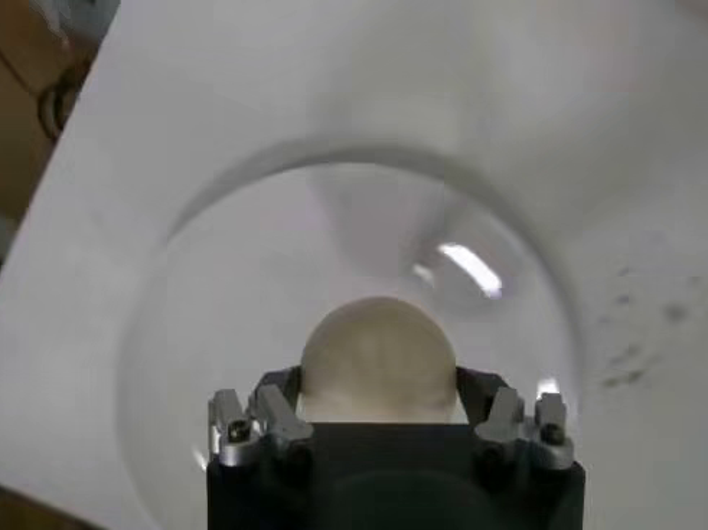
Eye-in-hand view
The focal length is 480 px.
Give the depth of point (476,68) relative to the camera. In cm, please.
33.3 centimeters.
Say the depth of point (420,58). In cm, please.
33.1 centimeters.
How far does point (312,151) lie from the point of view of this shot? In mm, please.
336 millimeters.
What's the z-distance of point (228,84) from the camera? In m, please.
0.328 meters.
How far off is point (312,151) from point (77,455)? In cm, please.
28.3 centimeters.
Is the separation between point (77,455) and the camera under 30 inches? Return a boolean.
True
